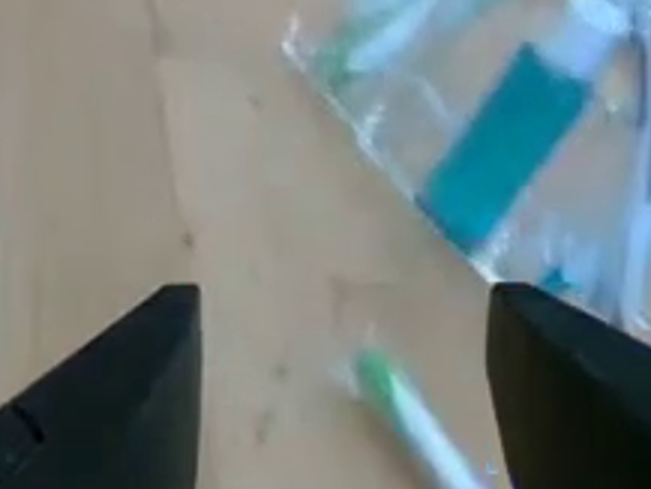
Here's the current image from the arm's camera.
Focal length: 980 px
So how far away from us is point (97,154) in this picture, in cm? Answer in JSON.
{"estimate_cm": 30.0}
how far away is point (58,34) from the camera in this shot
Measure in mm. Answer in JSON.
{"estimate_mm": 333}
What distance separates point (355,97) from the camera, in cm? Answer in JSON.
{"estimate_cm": 37.8}
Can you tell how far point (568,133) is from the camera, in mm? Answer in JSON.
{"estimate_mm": 326}
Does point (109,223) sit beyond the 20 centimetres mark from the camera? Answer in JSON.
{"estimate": true}
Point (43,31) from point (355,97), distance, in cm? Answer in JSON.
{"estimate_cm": 12.2}
